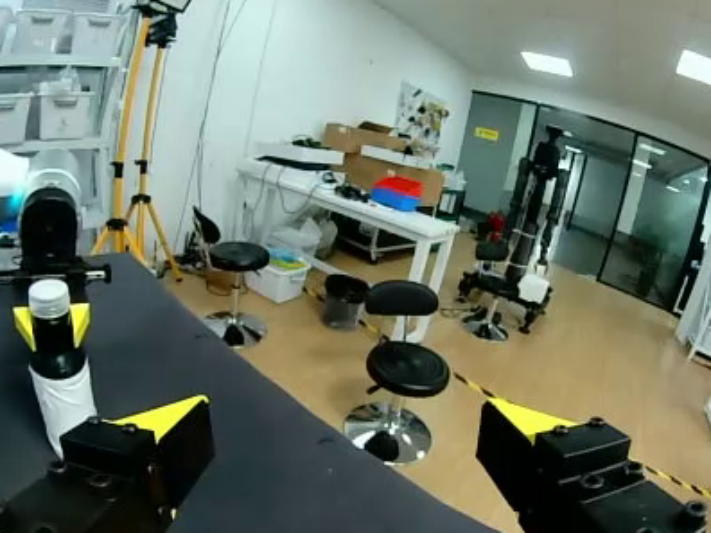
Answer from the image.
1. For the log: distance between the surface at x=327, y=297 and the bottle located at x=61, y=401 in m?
About 2.04 m
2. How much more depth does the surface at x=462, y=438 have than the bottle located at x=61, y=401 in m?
About 1.30 m
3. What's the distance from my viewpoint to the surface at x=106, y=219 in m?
About 1.68 m
